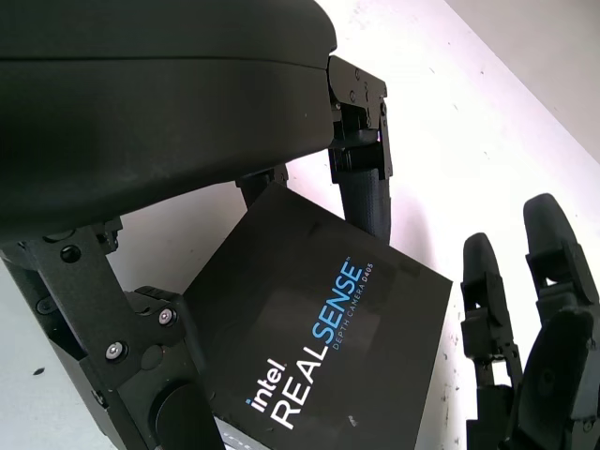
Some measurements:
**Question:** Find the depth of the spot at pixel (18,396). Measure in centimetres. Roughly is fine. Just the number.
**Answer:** 14

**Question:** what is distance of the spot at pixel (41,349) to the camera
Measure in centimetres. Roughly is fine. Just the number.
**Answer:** 15

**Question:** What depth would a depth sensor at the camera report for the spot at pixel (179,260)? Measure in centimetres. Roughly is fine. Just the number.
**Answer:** 20

